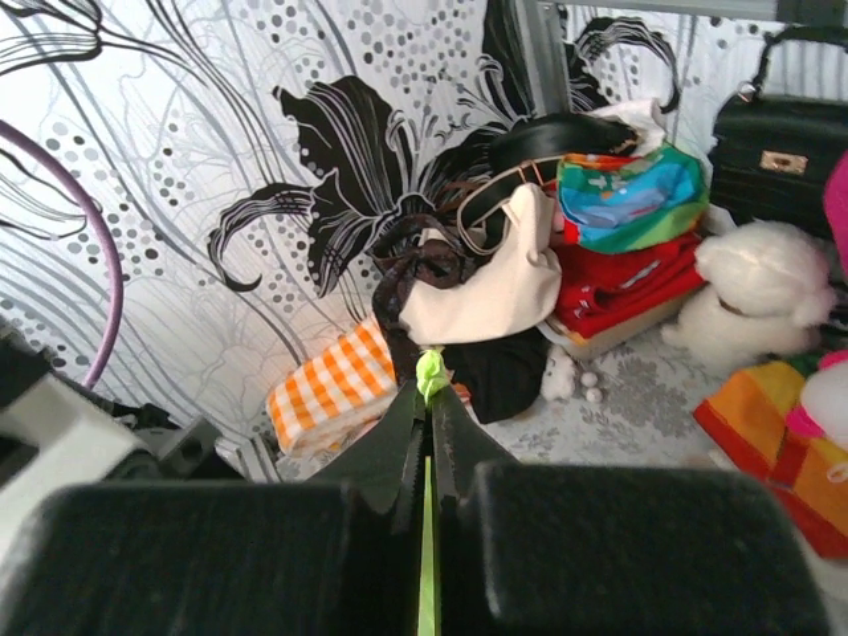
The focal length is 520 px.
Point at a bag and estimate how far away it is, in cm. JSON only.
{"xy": [510, 294], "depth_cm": 71.3}
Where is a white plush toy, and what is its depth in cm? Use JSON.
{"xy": [763, 304], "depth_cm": 57.8}
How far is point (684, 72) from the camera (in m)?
0.653
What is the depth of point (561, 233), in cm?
73.7
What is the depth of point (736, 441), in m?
0.588
